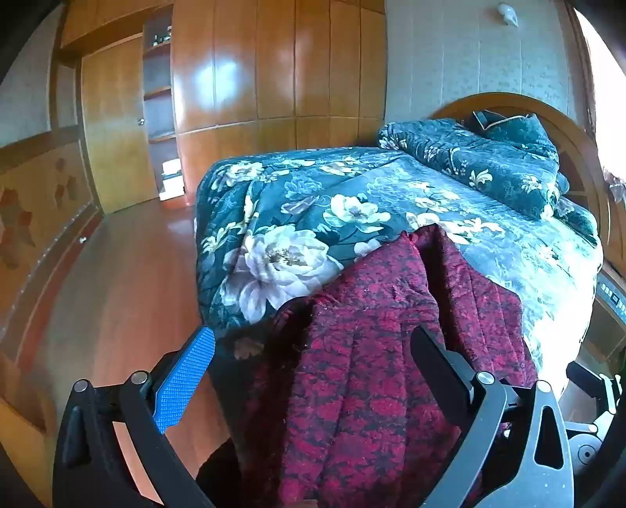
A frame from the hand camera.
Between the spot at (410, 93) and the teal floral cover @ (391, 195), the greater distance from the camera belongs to the spot at (410, 93).
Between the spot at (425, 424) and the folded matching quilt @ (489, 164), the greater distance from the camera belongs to the folded matching quilt @ (489, 164).
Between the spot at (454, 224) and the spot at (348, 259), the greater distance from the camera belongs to the spot at (454, 224).
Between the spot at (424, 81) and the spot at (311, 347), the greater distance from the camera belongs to the spot at (424, 81).
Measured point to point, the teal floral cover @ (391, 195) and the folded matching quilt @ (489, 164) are 58.0 centimeters apart.
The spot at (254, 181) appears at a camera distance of 68.6 centimeters.
